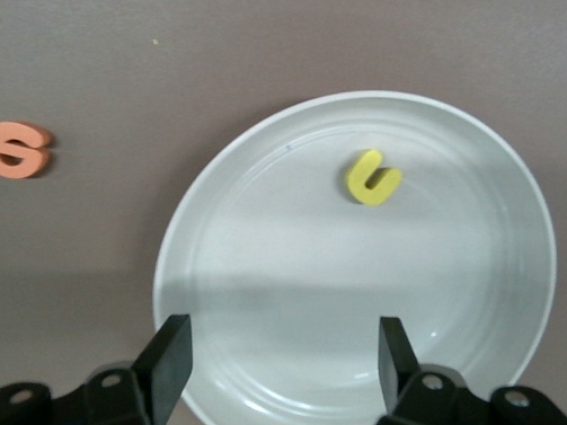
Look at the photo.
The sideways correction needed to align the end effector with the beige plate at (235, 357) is 3 cm to the left.
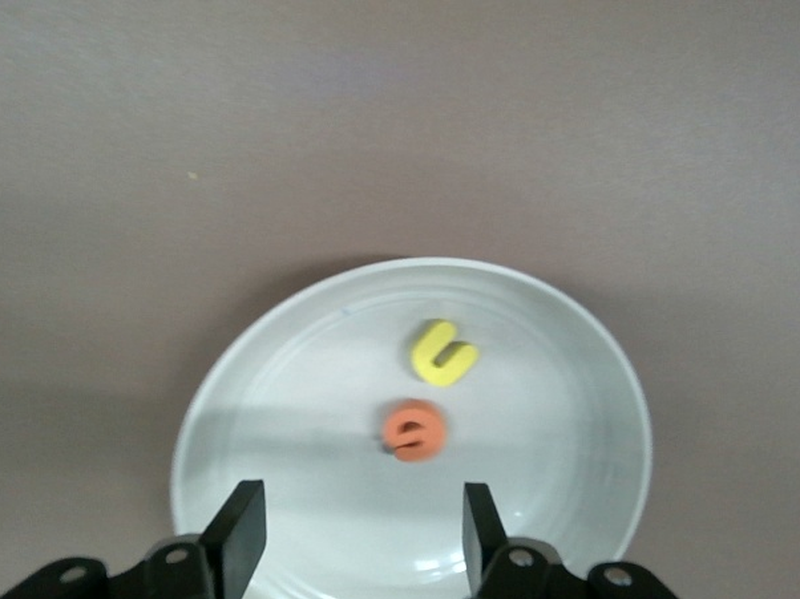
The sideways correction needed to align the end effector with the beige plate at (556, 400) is 8 cm to the right.
